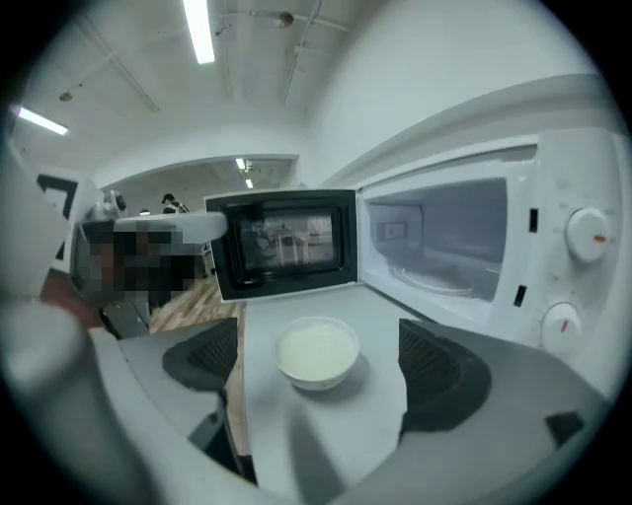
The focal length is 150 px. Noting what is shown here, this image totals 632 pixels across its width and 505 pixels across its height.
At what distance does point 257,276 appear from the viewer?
1.087ft

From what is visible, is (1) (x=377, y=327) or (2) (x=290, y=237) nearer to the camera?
(1) (x=377, y=327)

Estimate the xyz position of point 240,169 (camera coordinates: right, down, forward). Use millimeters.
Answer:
(-2090, -2282, 3612)

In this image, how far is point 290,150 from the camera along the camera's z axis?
6.858 feet

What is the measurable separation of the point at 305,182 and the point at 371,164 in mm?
1293

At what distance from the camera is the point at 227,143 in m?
1.781

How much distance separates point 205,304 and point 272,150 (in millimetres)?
2417

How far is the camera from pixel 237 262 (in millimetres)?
311

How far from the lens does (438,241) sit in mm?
384

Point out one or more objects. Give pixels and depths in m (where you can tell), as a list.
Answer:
- bowl (316, 354)
- door (287, 242): 0.338 m
- microwave (464, 248)

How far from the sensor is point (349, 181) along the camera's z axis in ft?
5.116

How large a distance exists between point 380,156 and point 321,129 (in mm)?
1118

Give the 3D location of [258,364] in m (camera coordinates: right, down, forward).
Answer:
(-0.076, 0.152, 0.163)

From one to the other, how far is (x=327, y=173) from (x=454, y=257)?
1.702 meters

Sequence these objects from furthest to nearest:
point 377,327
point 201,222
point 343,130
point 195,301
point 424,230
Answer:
point 195,301 > point 343,130 > point 424,230 > point 377,327 > point 201,222

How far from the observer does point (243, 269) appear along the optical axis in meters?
0.320

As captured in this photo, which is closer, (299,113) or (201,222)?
(201,222)

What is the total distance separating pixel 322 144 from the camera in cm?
169.9
